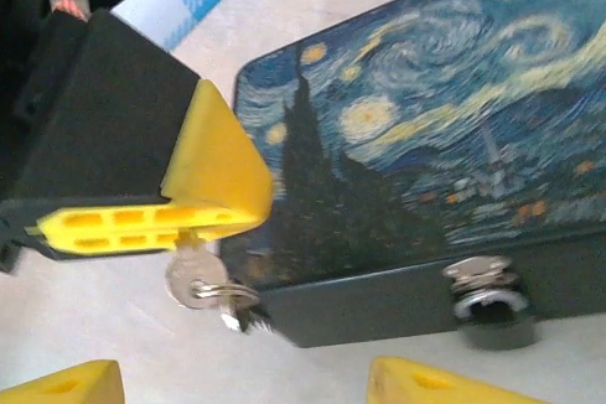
Q: A tool is carried from the padlock located at column 491, row 312 straight over to the key located at column 191, row 274. Does it head left or right in the picture?
A: Left
Q: A cursor meant for the key located at column 191, row 274 was placed on the padlock located at column 491, row 312 by mistake. Which direction, as seen in this photo, corrects it: right or left?
A: Left
Q: If you set aside whichever of the key located at column 191, row 274 and the padlock located at column 491, row 312 is farther from the camera, is the key located at column 191, row 274 what remains?
A: Yes
